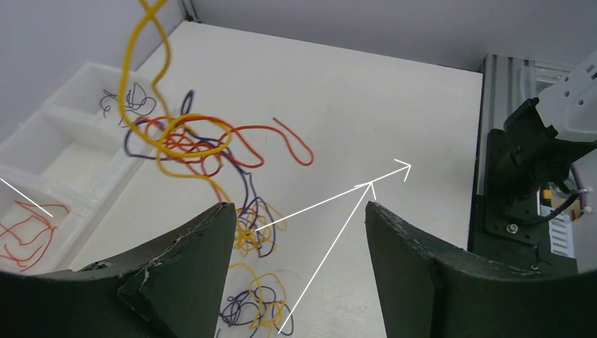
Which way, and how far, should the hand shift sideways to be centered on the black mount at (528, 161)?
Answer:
Close to 28.3 cm right.
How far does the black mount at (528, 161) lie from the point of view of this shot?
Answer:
It's roughly 36.4 cm from the lens.
